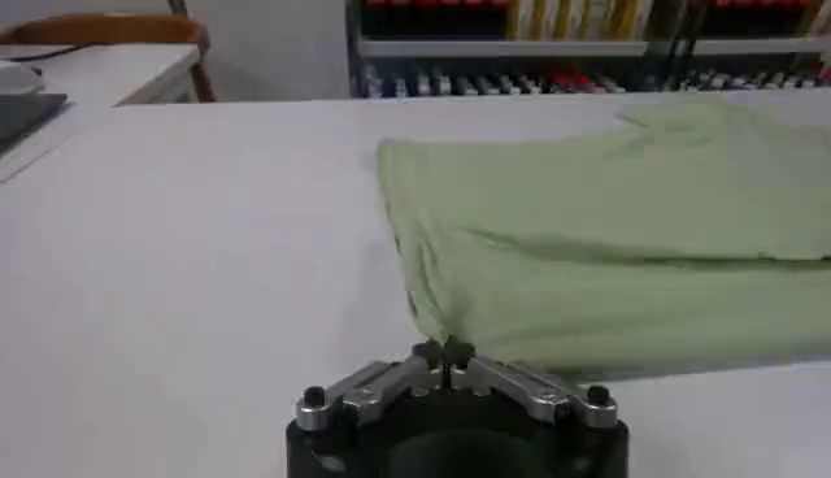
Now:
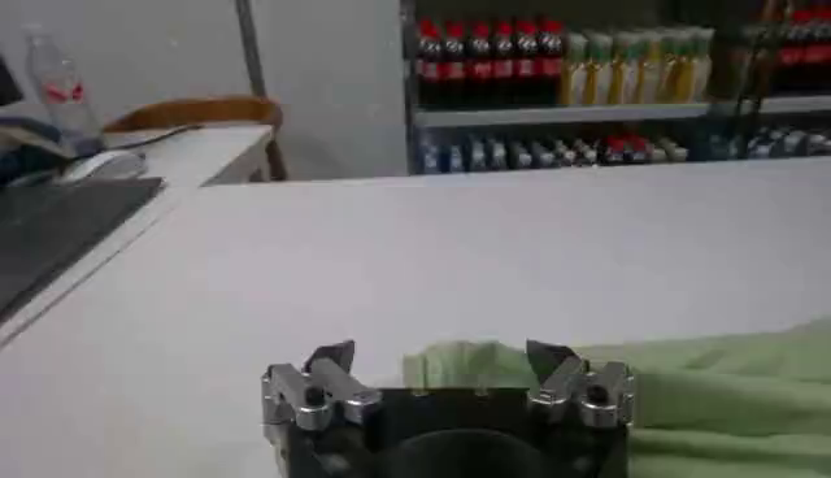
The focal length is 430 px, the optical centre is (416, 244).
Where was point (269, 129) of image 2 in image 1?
[194, 49]
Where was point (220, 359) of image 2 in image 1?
[149, 280]
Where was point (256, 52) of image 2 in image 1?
out of view
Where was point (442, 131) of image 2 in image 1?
[386, 64]
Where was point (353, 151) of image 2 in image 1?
[291, 83]
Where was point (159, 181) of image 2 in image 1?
[61, 98]
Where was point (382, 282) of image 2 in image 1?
[327, 201]
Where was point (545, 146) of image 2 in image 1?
[492, 81]
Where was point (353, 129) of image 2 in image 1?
[290, 58]
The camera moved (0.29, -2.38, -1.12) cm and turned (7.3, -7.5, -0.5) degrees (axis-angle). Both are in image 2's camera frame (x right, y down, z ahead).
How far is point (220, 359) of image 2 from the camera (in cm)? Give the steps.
In image 1: (149, 280)
Lens distortion: small
With the camera's turn undone = (149, 280) rotated by (-7.3, 7.5, 0.5) degrees = (217, 330)
Parallax in y = 330 − 359 = -29 px
Pixels from centre = 330 − 244 = 86 px
Depth = (focal length × move down − pixels from centre × move ahead) ÷ parallax = (430 × (-2.38) − 86 × (-1.12)) ÷ (-29) = (-1023.4 − (-96.32)) ÷ (-29) = -927.08 ÷ (-29) = 32.0 cm
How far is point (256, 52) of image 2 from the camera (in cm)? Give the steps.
In image 1: out of view, so can't triangulate
Estimated depth ≈ 172.8 cm
